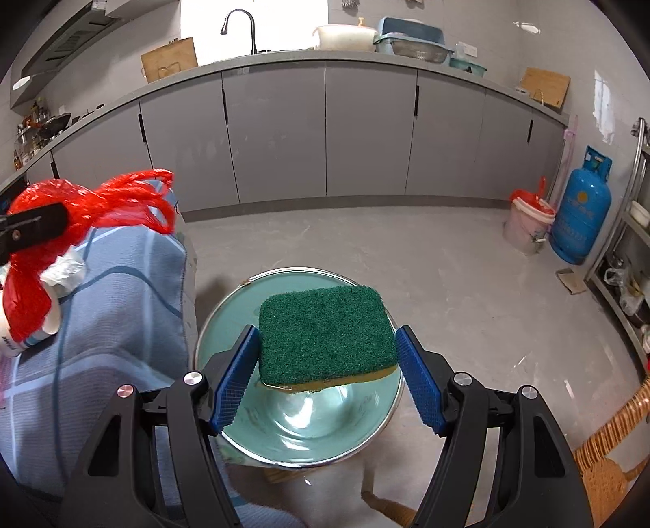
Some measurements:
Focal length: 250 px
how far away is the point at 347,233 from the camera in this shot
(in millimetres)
Maybe 1078 millimetres.

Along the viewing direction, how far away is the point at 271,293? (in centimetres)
Looks like 30.2 centimetres.

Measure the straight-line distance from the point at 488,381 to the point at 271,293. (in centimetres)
Looks like 66.4 centimetres.

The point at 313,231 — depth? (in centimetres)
The depth is 109.2 centimetres.

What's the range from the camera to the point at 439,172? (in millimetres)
About 1121 millimetres.

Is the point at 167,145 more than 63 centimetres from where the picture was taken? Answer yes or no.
yes

